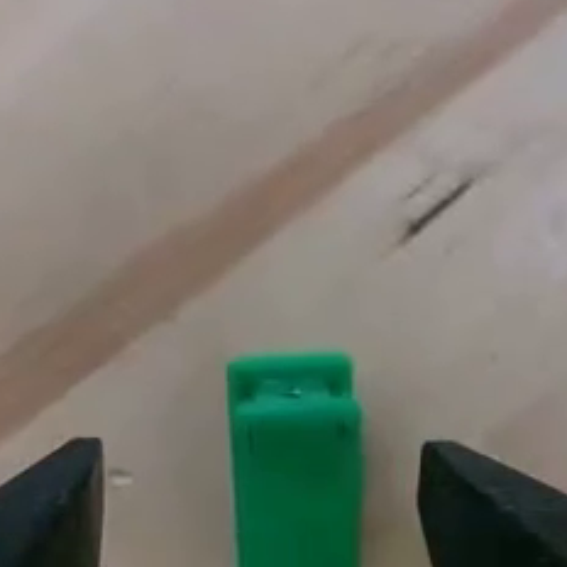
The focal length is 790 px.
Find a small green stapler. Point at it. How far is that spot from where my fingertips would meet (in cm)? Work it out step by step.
Where the fingertips would meet: pixel (265, 492), depth ~ 11.0 cm
Small green stapler: pixel (294, 487), depth ~ 11.0 cm
Ahead = object depth - fingertip depth = 11.0 - 11.0 = 0.0 cm
Right of the fingertips ~ 0.4 cm
Down from the fingertips ~ -0.1 cm
Straight-line distance = sqrt(ahead**2 + right**2 + down**2) = sqrt(0.0**2 + 0.4**2 + (-0.1)**2) = 0.4 cm
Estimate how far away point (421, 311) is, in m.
0.12
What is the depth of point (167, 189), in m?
0.12
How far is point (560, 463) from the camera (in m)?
0.12
